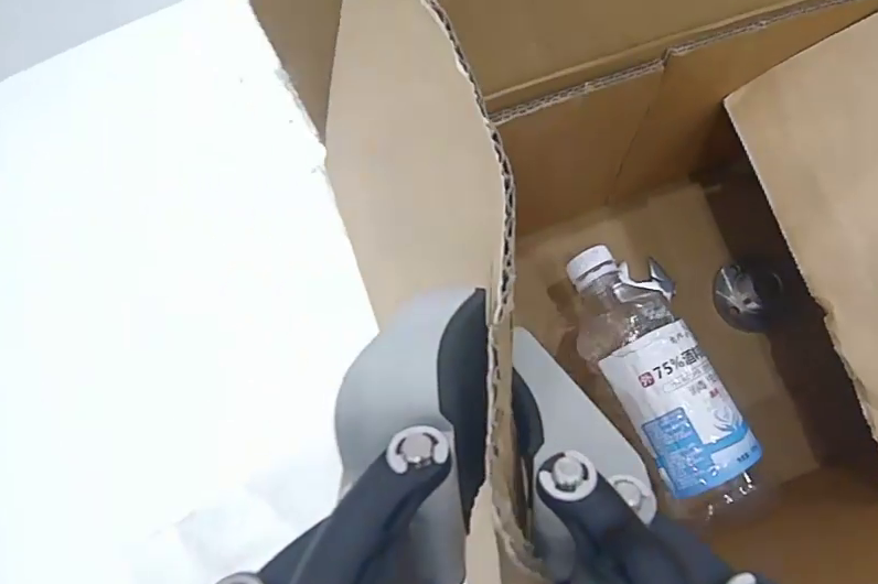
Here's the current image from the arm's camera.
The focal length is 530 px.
> To move the cardboard box at x=702, y=42 closer to the middle of the picture, which way would it have to go, left or right? Return JSON.
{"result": "left"}
> If the wrist turned the camera away from the cardboard box at x=702, y=42, would it be turning left or right? Return JSON.
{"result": "left"}
> If the robot shifts sideways to the camera's left, does it go toward or away from the labelled bottle at x=702, y=446? Return JSON.
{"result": "away from"}
